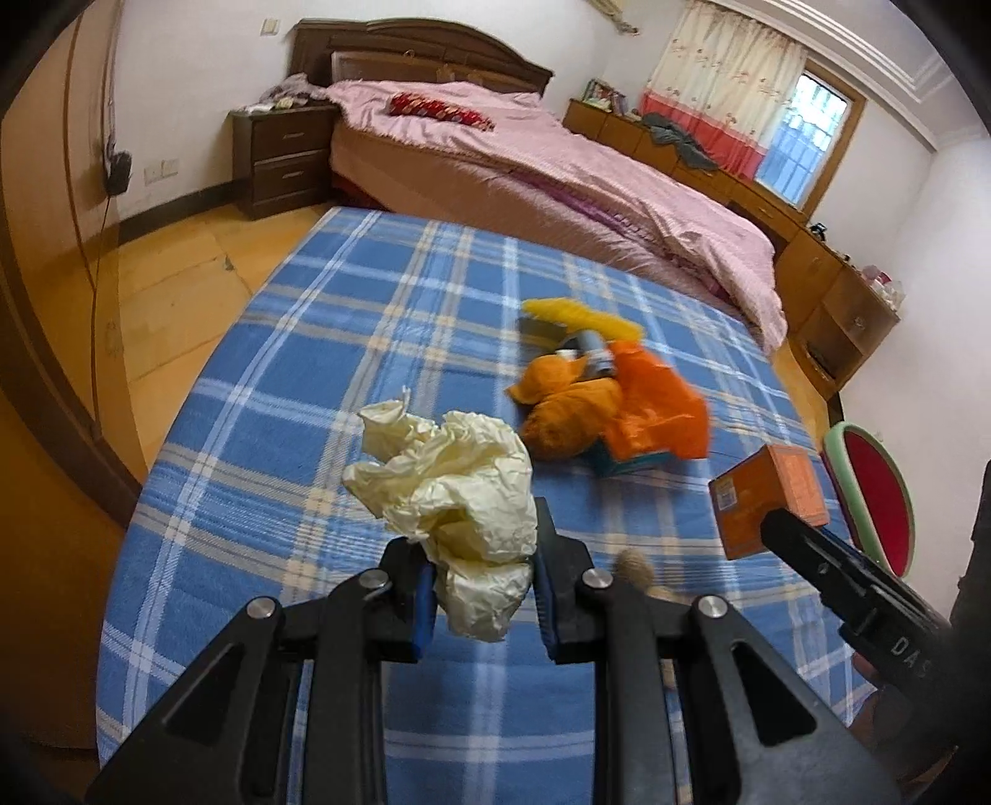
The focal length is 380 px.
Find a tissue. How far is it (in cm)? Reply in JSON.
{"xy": [449, 485], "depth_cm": 8.0}
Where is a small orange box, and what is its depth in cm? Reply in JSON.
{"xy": [775, 476], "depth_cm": 13.2}
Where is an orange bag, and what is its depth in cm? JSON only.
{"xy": [662, 415], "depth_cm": 19.8}
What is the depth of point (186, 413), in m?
0.163
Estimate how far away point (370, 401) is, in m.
0.207
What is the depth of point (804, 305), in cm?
208.4
